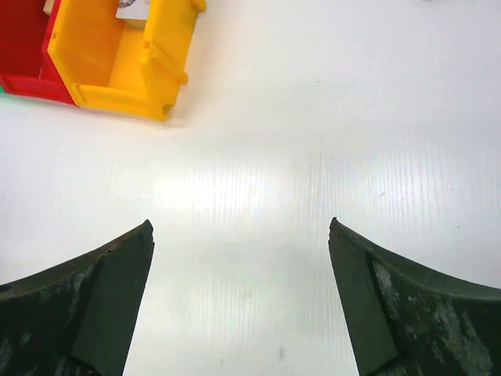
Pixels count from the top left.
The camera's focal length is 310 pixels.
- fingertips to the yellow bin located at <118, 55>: 0.337 m
